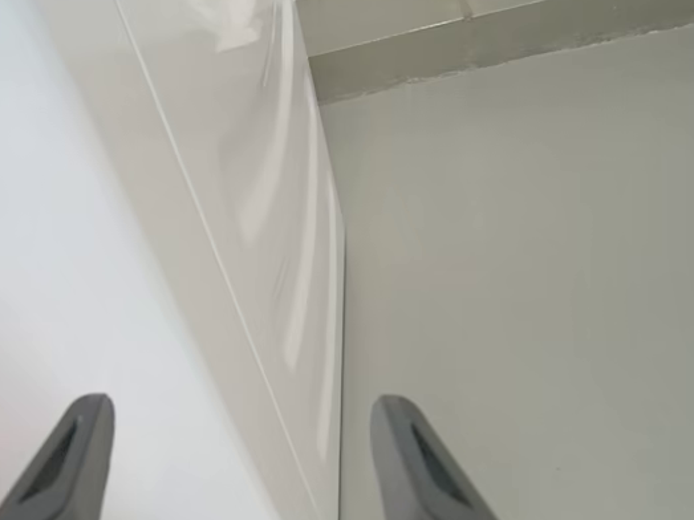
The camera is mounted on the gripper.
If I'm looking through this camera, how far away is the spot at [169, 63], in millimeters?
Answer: 238 mm
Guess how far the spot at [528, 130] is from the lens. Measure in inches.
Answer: 31 in
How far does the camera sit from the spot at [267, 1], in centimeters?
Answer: 44 cm
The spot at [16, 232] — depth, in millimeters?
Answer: 191 mm
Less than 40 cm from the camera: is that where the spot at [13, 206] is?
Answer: Yep
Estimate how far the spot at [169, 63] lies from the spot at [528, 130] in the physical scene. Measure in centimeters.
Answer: 61 cm
